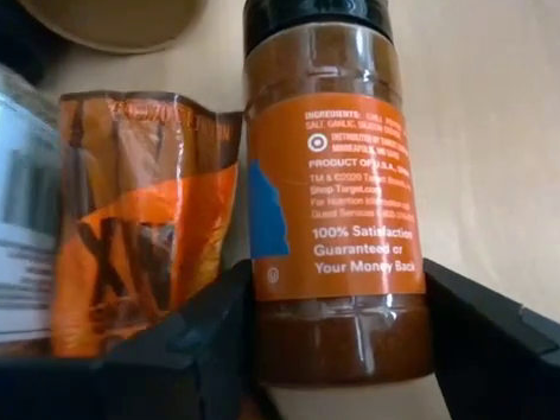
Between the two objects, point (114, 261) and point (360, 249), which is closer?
point (360, 249)

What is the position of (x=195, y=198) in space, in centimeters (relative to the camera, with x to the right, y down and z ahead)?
(-2.3, -0.3, 10.4)

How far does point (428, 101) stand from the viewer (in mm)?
136

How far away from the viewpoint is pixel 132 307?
0.102 meters

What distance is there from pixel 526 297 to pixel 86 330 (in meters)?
0.130

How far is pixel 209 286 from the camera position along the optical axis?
85 millimetres

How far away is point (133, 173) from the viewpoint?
10.1cm

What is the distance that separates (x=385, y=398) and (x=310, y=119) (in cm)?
8.5

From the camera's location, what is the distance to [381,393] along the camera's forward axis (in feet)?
0.372

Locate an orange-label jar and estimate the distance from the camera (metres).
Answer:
(332, 186), 0.084 metres

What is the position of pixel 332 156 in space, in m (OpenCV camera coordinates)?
(0.012, -0.012, 0.086)

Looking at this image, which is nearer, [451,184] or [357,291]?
[357,291]

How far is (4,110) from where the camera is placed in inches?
4.29

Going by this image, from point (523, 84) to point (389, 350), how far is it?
11.4 centimetres

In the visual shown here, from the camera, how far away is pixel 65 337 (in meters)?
0.107

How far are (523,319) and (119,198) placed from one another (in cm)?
9.5

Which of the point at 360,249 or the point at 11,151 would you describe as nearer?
the point at 360,249

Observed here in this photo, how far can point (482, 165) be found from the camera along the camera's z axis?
128 millimetres

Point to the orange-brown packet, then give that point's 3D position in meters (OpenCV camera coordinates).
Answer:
(144,223), at (-0.035, 0.004, 0.101)
